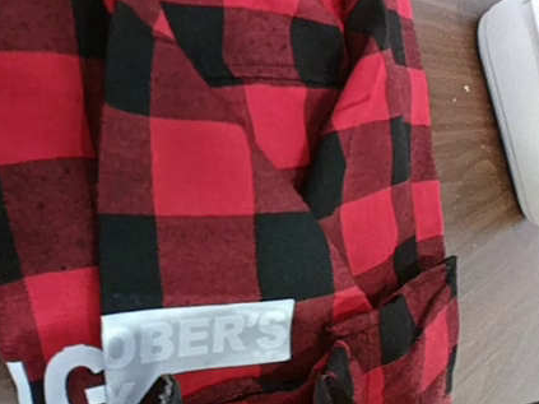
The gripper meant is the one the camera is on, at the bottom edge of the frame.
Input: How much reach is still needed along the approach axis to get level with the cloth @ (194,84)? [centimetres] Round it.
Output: 10
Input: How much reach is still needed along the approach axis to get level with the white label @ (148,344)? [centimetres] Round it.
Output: 4
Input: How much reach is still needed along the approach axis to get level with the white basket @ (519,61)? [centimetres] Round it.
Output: 27
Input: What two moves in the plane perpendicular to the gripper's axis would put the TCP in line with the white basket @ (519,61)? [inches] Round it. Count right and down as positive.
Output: (9, -2)
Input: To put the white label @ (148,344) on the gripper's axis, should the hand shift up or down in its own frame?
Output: down
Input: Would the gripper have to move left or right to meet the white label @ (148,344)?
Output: left
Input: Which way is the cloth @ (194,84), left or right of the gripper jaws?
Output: left
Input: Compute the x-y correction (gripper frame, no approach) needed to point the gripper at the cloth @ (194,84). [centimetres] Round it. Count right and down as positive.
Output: (-2, -5)
